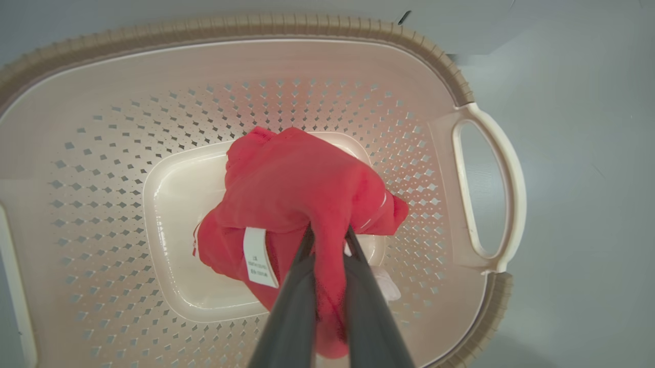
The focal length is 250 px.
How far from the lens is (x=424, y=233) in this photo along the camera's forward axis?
7.06 inches

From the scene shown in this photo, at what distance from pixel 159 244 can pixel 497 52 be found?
0.47 m

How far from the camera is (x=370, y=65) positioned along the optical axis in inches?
5.81

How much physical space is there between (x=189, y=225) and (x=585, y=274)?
0.52m

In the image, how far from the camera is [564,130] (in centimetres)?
35.8

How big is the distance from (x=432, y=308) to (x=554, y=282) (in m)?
0.29

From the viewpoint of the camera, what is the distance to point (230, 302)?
8.89 inches

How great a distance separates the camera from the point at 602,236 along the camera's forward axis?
355 millimetres

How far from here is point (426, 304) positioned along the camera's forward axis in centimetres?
17.1

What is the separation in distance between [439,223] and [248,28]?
0.16 m

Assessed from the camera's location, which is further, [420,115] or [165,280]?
[165,280]

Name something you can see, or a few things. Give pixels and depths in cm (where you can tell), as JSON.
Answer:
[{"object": "clothes", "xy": [291, 179]}, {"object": "basket", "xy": [463, 92], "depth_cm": 12.9}]

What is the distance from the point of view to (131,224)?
0.21 m

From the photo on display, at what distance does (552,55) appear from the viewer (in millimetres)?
372

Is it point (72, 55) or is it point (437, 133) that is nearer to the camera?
point (72, 55)

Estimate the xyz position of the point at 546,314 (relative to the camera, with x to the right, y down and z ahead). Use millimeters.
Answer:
(291, 178, 319)

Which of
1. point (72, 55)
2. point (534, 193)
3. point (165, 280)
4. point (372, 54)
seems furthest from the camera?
point (534, 193)

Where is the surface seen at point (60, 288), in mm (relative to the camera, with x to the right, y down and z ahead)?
(-170, 69, 151)
